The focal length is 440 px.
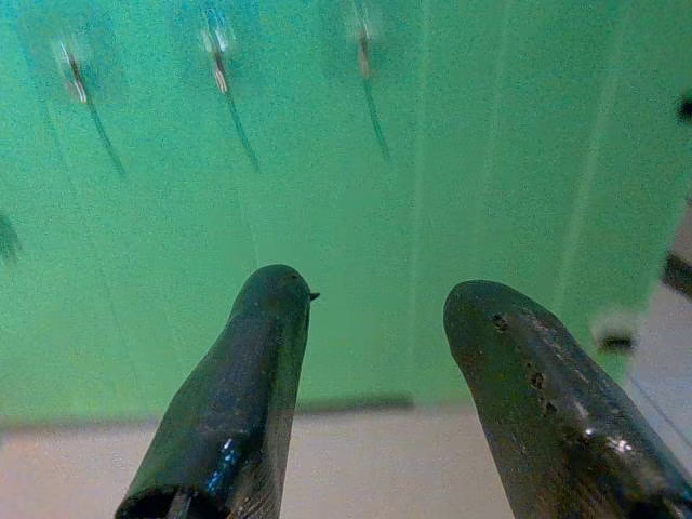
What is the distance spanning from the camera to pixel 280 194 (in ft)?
1.037

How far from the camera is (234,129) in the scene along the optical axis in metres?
0.294

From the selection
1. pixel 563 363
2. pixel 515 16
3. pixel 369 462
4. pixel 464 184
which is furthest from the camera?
pixel 369 462

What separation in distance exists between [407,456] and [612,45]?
0.401m

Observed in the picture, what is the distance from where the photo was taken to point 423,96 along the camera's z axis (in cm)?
28.9

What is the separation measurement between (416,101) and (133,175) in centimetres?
20.3

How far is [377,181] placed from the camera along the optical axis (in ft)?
1.029

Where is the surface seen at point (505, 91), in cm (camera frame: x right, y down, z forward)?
(10.6, -10.8, 28.8)

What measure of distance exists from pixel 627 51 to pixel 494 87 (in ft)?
0.279

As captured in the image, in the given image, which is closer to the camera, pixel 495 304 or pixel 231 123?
pixel 495 304

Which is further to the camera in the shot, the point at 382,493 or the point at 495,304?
the point at 382,493

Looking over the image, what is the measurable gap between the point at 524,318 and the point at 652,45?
0.975ft

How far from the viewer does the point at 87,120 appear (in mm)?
289

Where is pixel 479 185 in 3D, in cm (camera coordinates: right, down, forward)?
(9.8, -5.0, 31.8)

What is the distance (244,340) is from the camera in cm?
6.8

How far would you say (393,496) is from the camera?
482 millimetres

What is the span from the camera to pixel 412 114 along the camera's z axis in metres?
0.293

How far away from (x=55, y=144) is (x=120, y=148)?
1.69 inches

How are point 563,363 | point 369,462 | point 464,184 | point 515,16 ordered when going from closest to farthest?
point 563,363 < point 515,16 < point 464,184 < point 369,462

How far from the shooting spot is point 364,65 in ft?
0.915

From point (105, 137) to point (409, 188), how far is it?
0.212 m

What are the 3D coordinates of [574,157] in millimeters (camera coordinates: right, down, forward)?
(163, -69, 309)

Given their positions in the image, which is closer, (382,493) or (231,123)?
(231,123)
